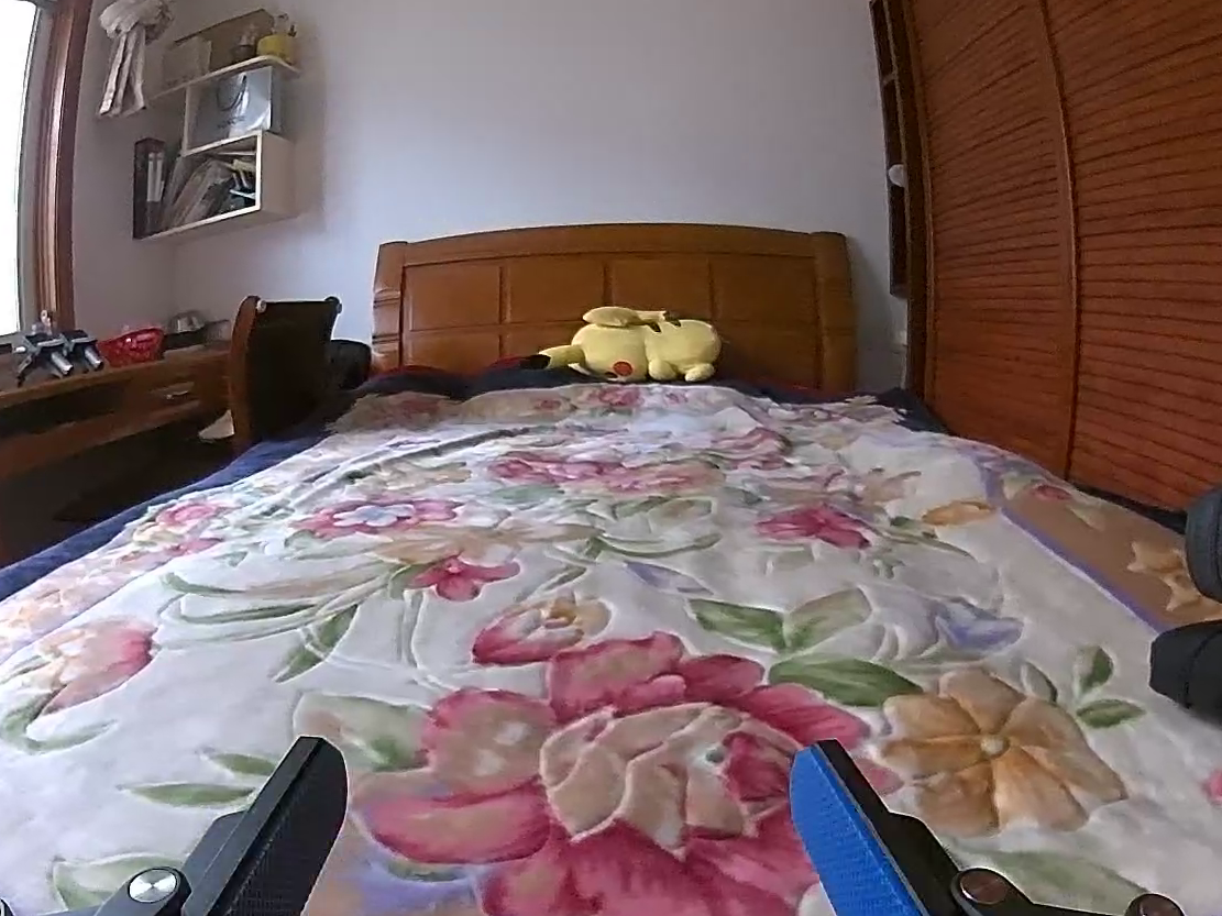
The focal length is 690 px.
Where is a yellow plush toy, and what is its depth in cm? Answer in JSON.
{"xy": [618, 342], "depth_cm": 167.5}
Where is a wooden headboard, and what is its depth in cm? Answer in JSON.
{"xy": [460, 302], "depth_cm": 183.3}
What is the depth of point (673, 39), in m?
1.67
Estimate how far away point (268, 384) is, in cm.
129.0
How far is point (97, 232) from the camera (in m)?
1.59
